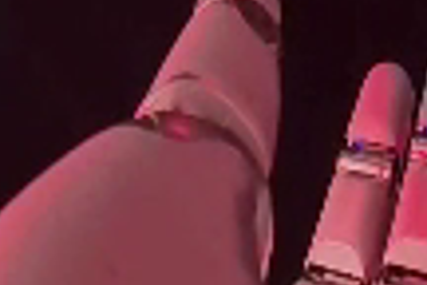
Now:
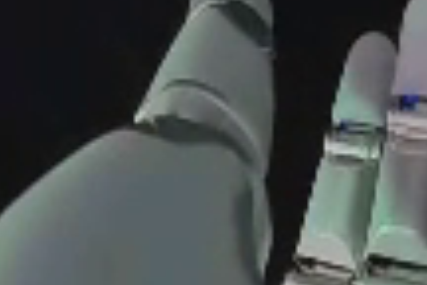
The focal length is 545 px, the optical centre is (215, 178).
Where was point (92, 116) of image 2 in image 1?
[105, 109]
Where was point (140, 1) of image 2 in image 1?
out of view
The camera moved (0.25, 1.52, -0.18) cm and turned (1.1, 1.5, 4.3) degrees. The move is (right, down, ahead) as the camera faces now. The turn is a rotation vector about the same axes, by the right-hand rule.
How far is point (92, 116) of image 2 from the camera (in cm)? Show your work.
Match in image 1: (105, 109)
Lens distortion: too large to triangulate
Depth ≈ 60.8 cm
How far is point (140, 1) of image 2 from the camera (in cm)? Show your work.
Match in image 1: out of view, so can't triangulate
Depth ≈ 62.1 cm
